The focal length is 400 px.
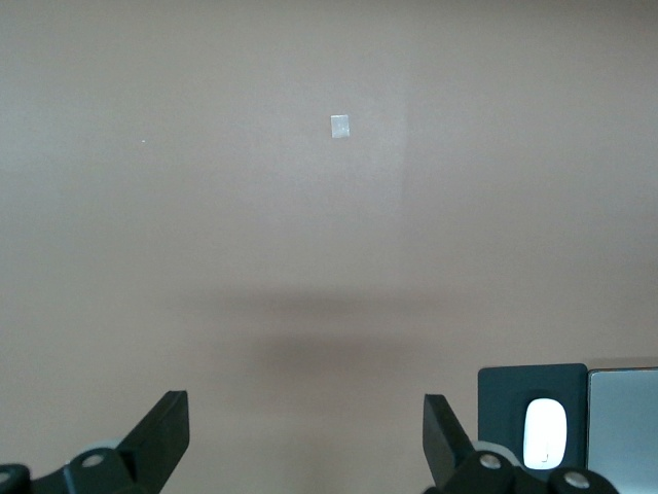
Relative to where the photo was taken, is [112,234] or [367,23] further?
[112,234]

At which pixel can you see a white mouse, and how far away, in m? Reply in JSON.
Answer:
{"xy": [545, 431], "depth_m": 0.583}

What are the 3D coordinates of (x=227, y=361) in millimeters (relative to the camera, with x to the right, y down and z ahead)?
(-156, 165, 595)

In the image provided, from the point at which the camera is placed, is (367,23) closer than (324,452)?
Yes

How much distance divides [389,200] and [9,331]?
0.601m

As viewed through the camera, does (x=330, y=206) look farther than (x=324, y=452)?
No

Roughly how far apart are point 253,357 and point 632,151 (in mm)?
614

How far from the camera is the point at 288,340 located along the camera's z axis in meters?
0.590

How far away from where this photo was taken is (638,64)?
1.756 ft

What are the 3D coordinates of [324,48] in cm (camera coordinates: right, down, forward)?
(-1.1, -27.6, 54.1)

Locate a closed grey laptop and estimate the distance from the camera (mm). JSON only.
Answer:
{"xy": [627, 422], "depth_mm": 583}

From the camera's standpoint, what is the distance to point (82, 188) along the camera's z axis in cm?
57.0

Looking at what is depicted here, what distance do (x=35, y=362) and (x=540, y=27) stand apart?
874mm

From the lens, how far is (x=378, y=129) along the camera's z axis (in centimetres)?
55.3

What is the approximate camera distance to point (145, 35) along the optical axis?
1.781 ft

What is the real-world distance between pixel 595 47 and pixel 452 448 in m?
0.624

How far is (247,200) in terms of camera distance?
22.37 inches

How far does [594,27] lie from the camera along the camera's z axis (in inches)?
20.88

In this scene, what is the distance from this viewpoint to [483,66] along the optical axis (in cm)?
54.0
